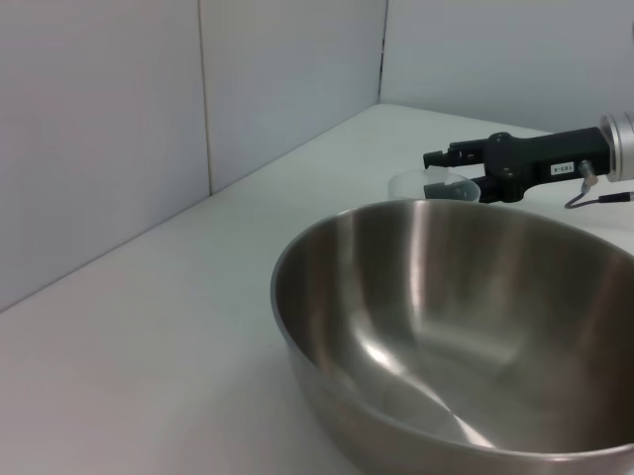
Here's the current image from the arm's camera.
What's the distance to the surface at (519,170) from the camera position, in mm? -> roughly 505 millimetres
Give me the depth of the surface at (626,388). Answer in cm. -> roughly 33.8 centimetres
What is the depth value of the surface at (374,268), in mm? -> roughly 411 millimetres
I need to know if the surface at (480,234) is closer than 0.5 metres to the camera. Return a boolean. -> true
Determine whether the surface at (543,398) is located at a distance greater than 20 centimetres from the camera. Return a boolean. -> true
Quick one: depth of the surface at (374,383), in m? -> roughly 0.383 metres
